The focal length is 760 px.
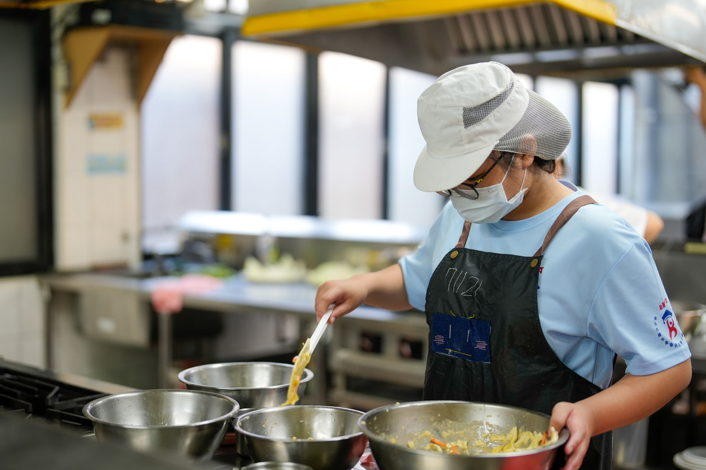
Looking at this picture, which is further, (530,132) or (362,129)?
(362,129)

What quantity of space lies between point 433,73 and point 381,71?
10.8ft

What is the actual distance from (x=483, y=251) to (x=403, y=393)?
5.91 feet

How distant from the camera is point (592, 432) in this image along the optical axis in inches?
52.0

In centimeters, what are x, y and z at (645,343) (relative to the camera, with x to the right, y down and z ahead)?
(54, 20, 143)

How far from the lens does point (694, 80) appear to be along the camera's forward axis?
3.46 meters

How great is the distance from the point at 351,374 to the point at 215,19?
8.48ft

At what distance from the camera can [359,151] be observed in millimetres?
6437

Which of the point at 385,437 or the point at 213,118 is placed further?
the point at 213,118

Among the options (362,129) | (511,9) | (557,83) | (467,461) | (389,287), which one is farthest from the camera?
(557,83)

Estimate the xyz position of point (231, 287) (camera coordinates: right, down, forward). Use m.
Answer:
(-0.65, 0.28, 4.07)

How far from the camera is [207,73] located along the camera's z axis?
16.9ft

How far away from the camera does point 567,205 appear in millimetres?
1615

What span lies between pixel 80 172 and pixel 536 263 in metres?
3.28

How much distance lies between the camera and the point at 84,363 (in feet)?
14.0

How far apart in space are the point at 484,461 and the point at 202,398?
0.64m

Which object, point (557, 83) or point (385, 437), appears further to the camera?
point (557, 83)

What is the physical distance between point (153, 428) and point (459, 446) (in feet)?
1.77

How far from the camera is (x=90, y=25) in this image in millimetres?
3969

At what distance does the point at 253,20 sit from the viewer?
2527 millimetres

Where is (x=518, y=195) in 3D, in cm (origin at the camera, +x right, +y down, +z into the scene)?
(34, -8, 157)

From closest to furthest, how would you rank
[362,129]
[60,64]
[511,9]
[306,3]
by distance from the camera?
[306,3]
[511,9]
[60,64]
[362,129]

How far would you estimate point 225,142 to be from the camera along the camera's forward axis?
17.1 ft
